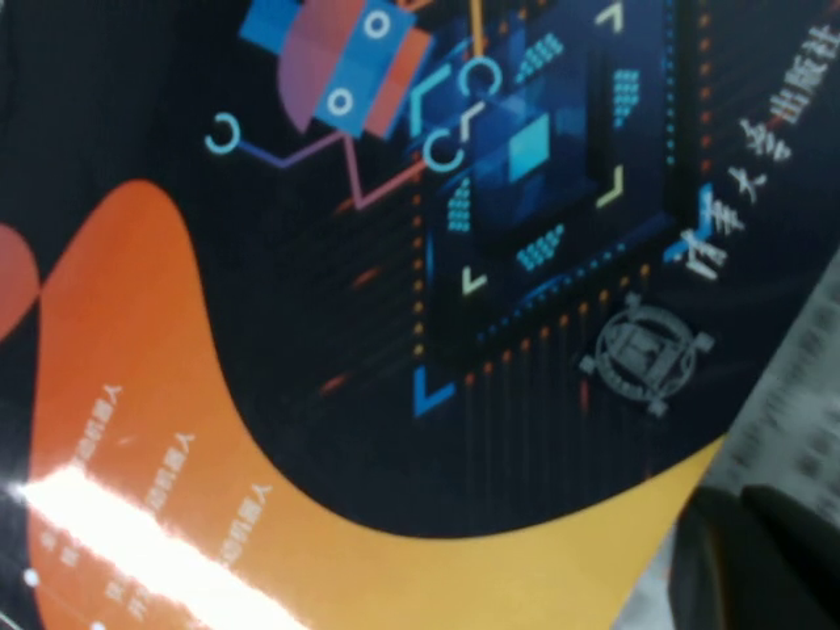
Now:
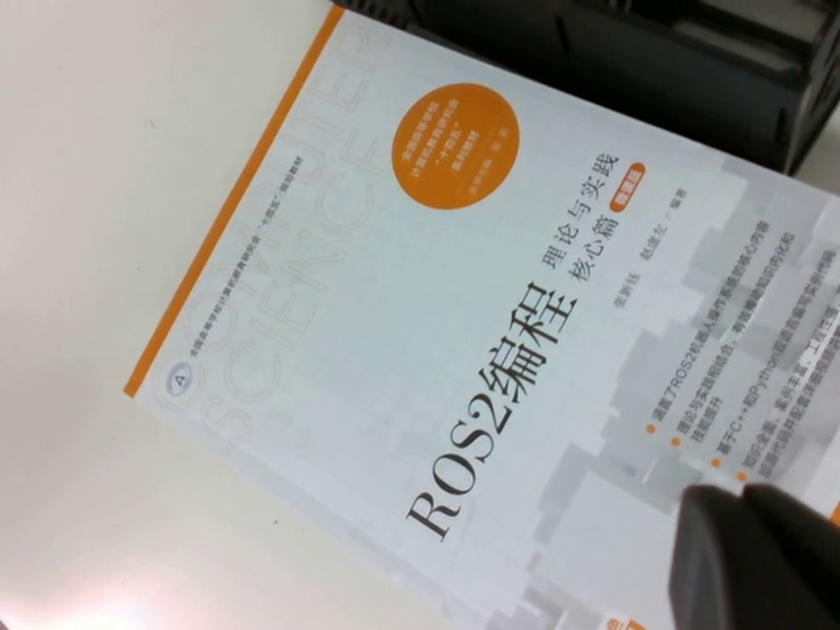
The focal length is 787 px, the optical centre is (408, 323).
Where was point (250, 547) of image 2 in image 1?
out of view
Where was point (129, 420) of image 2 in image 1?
out of view
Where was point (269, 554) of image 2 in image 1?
out of view
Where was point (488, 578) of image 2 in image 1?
out of view
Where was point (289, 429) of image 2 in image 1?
out of view
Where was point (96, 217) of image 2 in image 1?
out of view
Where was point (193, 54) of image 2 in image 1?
out of view
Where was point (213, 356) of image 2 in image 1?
out of view
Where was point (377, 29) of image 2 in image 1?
out of view
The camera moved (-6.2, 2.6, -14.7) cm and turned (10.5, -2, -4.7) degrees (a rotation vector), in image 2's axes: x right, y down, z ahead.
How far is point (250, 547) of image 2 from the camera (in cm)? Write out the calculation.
Match in image 1: out of view, so can't triangulate
Depth by eye ≈ 37.4 cm
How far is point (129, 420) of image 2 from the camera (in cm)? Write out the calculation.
Match in image 1: out of view, so can't triangulate
Depth by eye ≈ 40.0 cm
